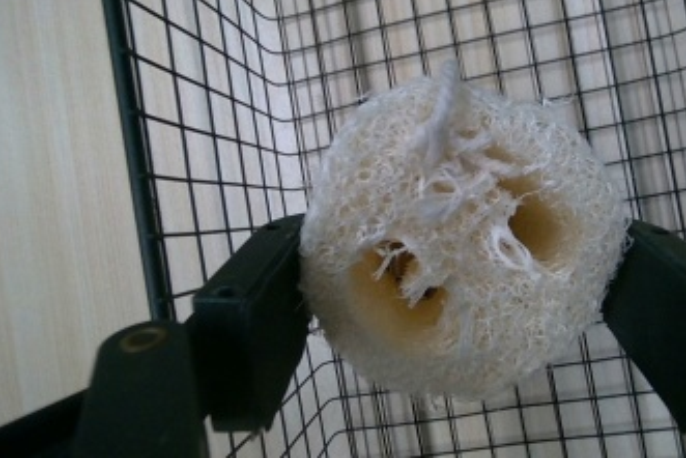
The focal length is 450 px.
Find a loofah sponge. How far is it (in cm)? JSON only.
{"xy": [467, 222], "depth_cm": 7.7}
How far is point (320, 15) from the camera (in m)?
0.170
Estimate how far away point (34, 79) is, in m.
0.188
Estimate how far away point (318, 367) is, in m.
0.170
